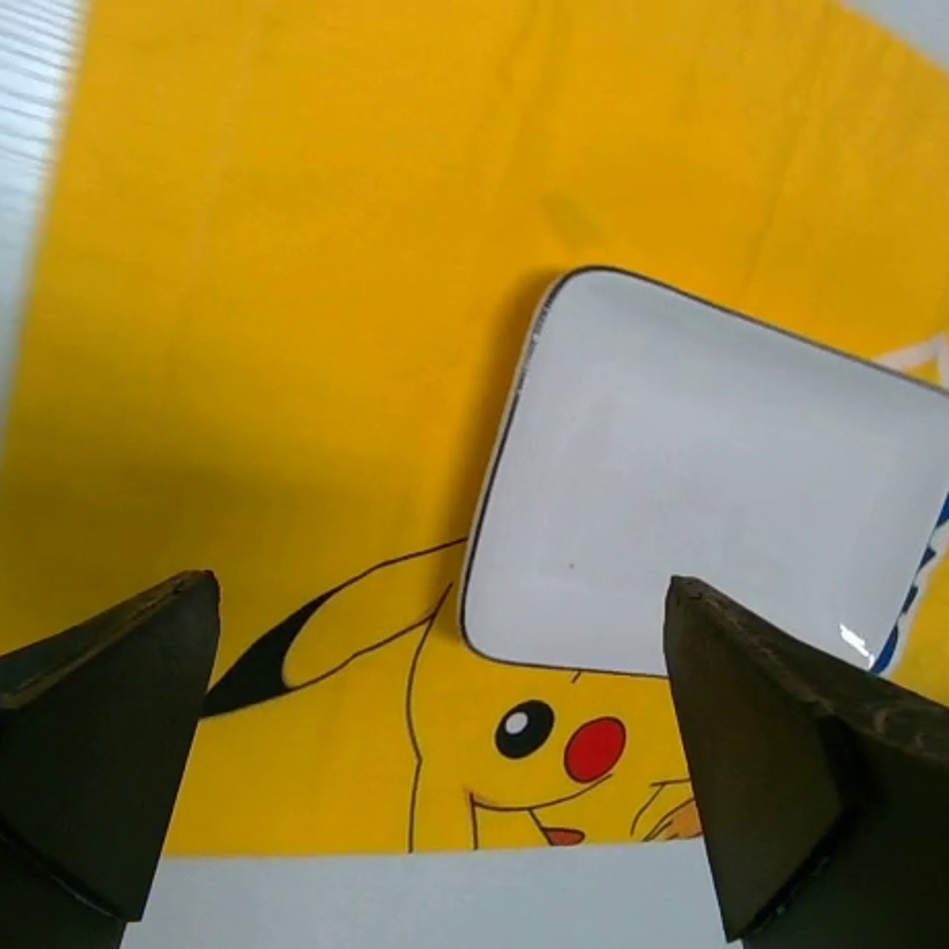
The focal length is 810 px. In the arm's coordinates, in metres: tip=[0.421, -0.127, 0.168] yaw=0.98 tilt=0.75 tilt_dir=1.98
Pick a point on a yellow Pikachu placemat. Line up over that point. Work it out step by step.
Yellow Pikachu placemat: pixel (324, 200)
Where the gripper would land: (259, 443)
Offset right in the picture ~ 0.026 m
Offset up in the picture ~ 0.080 m
Picture right, in the arm's axes = (cos(yaw), sin(yaw)) = (cos(0.98), sin(0.98)) = (0.557, 0.830)
Picture up, in the arm's axes = (-sin(yaw), cos(yaw)) = (-0.830, 0.557)
Move = offset right * picture right + offset up * picture up = 0.026 * (0.557, 0.830) + 0.080 * (-0.830, 0.557) = (-0.052, 0.066) m
Target = tip + move = (0.421, -0.127) + (-0.052, 0.066) = (0.369, -0.061) m
Length of the move = sqrt((-0.052)**2 + 0.066**2) = 0.084 m
Lined up to begin with (within 0.02 m)? 0.084 >= 0.02, so no
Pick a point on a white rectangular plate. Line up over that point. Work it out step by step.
White rectangular plate: pixel (684, 437)
Where the gripper would land: (259, 443)
Offset right in the picture ~ 0.173 m
Offset up in the picture ~ -0.010 m
Picture right, in the arm's axes = (cos(yaw), sin(yaw)) = (cos(0.98), sin(0.98)) = (0.557, 0.830)
Picture up, in the arm's axes = (-sin(yaw), cos(yaw)) = (-0.830, 0.557)
Move = offset right * picture right + offset up * picture up = 0.173 * (0.557, 0.830) + (-0.010) * (-0.830, 0.557) = (0.105, 0.138) m
Target = tip + move = (0.421, -0.127) + (0.105, 0.138) = (0.526, 0.011) m
Length of the move = sqrt(0.105**2 + 0.138**2) = 0.173 m
Lined up to begin with (within 0.02 m)? 0.173 >= 0.02, so no
